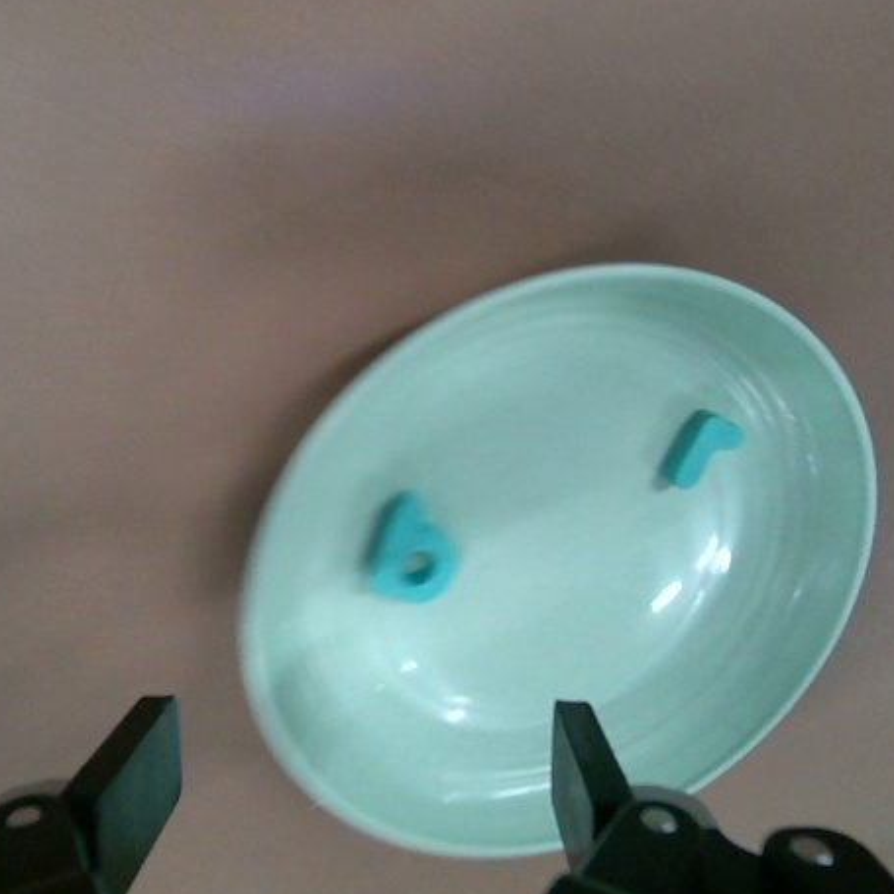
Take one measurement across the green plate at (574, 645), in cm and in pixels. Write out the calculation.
True size ≈ 19.4 cm
Opposite edges: (247, 684), (867, 431)
Size in the image = √((867 - 247)² + (684 - 431)²) = 670 px
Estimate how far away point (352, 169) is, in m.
0.192
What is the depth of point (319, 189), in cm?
19.2
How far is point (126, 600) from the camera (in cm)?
22.0
